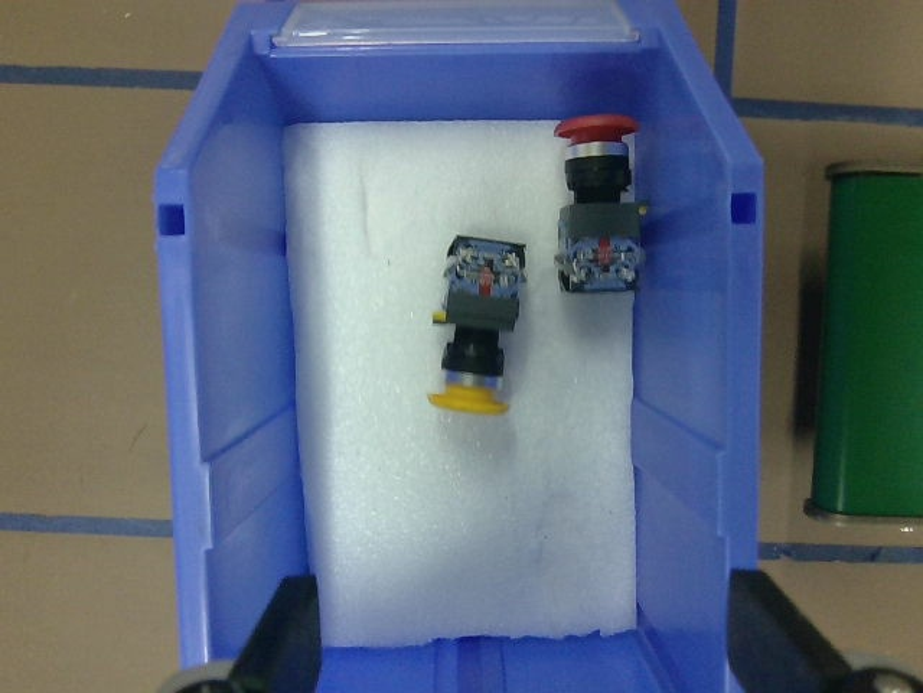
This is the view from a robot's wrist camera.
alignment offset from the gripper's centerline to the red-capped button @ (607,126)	5 cm right, 14 cm up
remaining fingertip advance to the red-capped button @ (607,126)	16 cm
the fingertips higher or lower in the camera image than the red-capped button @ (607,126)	lower
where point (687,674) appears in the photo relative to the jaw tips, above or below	below
